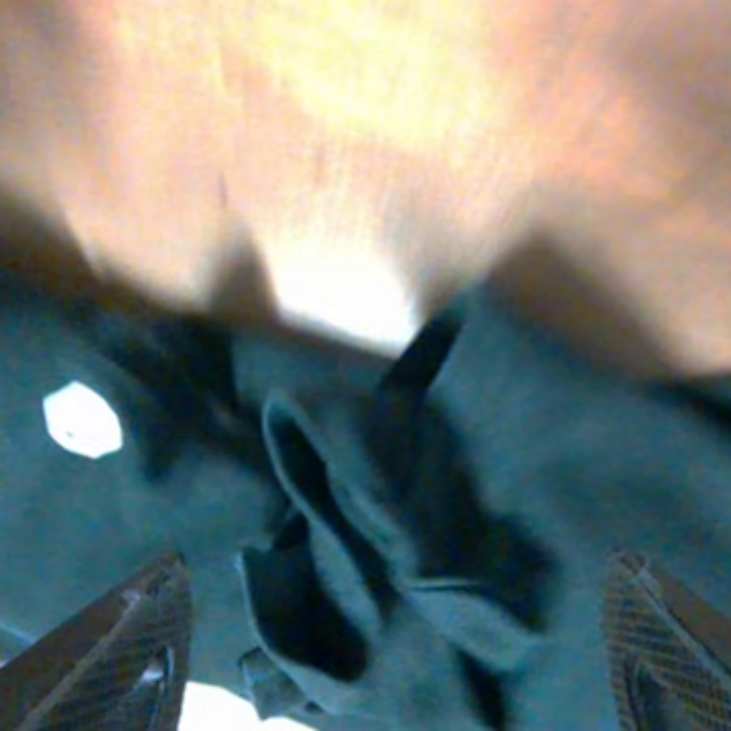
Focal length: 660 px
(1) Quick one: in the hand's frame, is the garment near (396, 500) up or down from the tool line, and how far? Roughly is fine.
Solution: 46 mm down
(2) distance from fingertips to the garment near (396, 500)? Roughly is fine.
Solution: 98 mm
